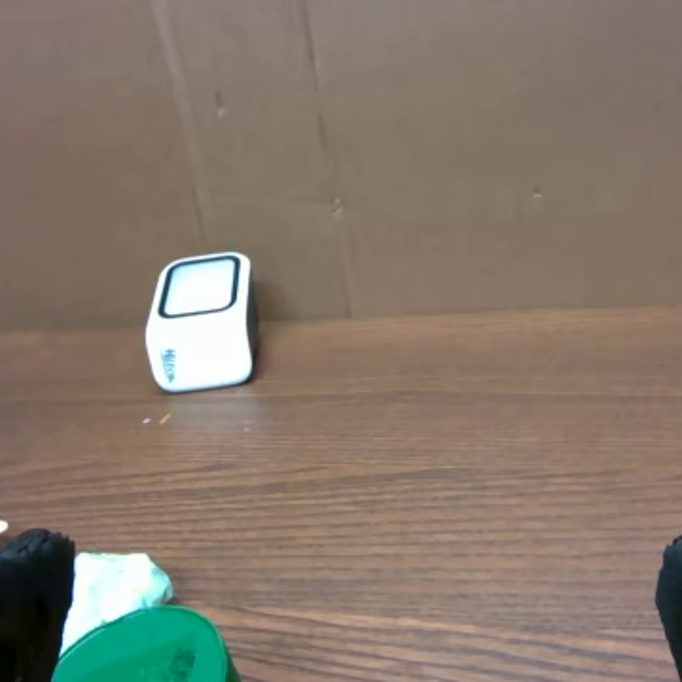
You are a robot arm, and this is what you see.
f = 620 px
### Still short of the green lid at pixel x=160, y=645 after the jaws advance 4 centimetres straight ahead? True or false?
true

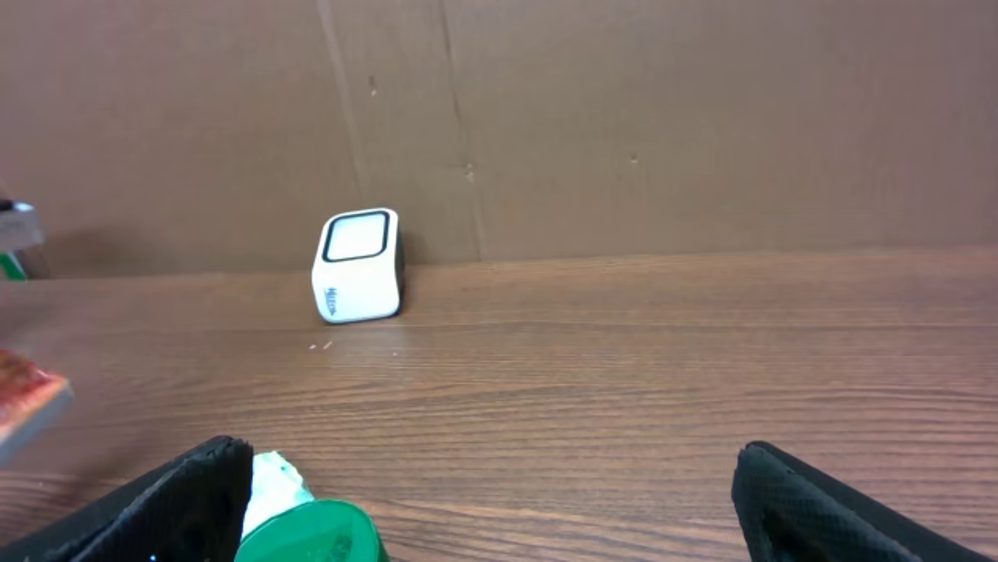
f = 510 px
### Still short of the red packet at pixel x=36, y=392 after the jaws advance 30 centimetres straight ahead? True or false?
false

